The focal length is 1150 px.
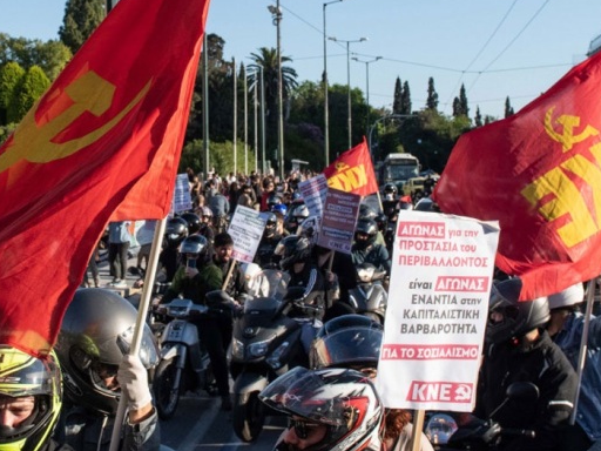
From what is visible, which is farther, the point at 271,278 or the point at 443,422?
the point at 271,278

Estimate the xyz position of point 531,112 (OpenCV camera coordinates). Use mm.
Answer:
(1315, -652, 6810)

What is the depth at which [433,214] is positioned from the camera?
14.5 ft

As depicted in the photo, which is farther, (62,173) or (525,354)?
(525,354)

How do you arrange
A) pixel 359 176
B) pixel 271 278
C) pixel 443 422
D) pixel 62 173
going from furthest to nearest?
pixel 359 176, pixel 271 278, pixel 443 422, pixel 62 173

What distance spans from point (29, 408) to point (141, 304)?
28.9 inches

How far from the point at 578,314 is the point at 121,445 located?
16.2 feet

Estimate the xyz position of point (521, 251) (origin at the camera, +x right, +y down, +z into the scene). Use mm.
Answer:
(1146, 138, 6189)

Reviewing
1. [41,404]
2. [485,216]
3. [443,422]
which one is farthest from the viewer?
[485,216]

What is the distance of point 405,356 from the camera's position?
4.30 metres

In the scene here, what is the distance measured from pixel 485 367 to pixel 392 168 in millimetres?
50724

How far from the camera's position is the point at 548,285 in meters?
5.98

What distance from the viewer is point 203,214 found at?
67.6 feet

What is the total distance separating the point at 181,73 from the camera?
3.92 m

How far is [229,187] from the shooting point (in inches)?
1354

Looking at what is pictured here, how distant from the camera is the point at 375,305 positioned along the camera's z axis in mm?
10453

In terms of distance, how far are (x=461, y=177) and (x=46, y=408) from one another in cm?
390

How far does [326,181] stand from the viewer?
18.2 meters

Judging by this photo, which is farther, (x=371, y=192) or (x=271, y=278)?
(x=371, y=192)

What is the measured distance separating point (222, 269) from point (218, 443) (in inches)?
109

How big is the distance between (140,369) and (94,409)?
36.2 inches

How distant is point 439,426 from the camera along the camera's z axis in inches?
204

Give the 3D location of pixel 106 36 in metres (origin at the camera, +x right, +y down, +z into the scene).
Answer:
(-0.73, -0.71, 4.28)
